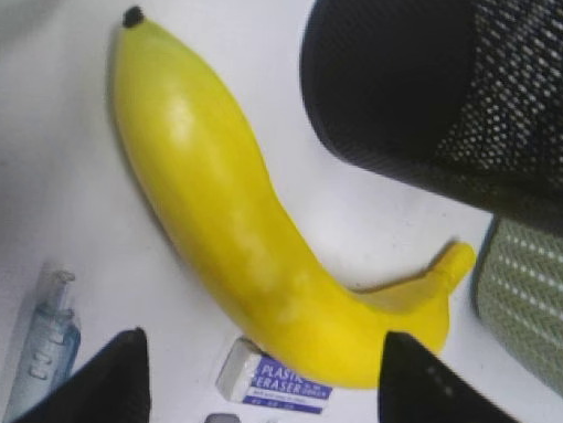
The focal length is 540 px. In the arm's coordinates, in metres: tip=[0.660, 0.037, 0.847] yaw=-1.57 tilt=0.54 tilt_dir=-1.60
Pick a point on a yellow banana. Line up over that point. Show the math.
Yellow banana: pixel (231, 234)
Going straight down, the gripper lands at: (149, 253)
Offset right in the picture ≈ 0.013 m
Offset up in the picture ≈ 0.015 m
Picture right, in the arm's axes = (cos(yaw), sin(yaw)) = (cos(-1.57), sin(-1.57)) = (0.001, -1.000)
Picture up, in the arm's axes = (-sin(yaw), cos(yaw)) = (1.000, 0.001)
Move = offset right × picture right + offset up × picture up = 0.013 × (0.001, -1.000) + 0.015 × (1.000, 0.001) = (0.015, -0.013) m
New position = tip + move = (0.660, 0.037) + (0.015, -0.013) = (0.675, 0.024) m
Length of the move = √(0.015² + (-0.013)²) = 0.01985 m
Lined up before moving (within 0.02 m)? 0.01985 < 0.02, so yes
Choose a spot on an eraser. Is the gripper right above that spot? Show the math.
Eraser: pixel (274, 381)
Going straight down, the gripper lands at: (149, 253)
Offset right in the picture ≈ 0.042 m
Offset up in the picture ≈ -0.059 m
Picture right, in the arm's axes = (cos(yaw), sin(yaw)) = (cos(-1.57), sin(-1.57)) = (0.001, -1.000)
Picture up, in the arm's axes = (-sin(yaw), cos(yaw)) = (1.000, 0.001)
Move = offset right × picture right + offset up × picture up = 0.042 × (0.001, -1.000) + (-0.059) × (1.000, 0.001) = (-0.059, -0.042) m
New position = tip + move = (0.660, 0.037) + (-0.059, -0.042) = (0.601, -0.005) m
Length of the move = √((-0.059)² + (-0.042)²) = 0.072 m
Lined up (within 0.02 m)? 0.072 ≥ 0.02, so no
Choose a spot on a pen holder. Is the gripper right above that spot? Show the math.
Pen holder: pixel (450, 80)
Going straight down, the gripper lands at: (149, 253)
Offset right in the picture ≈ 0.052 m
Offset up in the picture ≈ 0.059 m
Picture right, in the arm's axes = (cos(yaw), sin(yaw)) = (cos(-1.57), sin(-1.57)) = (0.001, -1.000)
Picture up, in the arm's axes = (-sin(yaw), cos(yaw)) = (1.000, 0.001)
Move = offset right × picture right + offset up × picture up = 0.052 × (0.001, -1.000) + 0.059 × (1.000, 0.001) = (0.059, -0.052) m
New position = tip + move = (0.660, 0.037) + (0.059, -0.052) = (0.719, -0.015) m
Length of the move = √(0.059² + (-0.052)²) = 0.079 m
Lined up (within 0.02 m)? 0.079 ≥ 0.02, so no
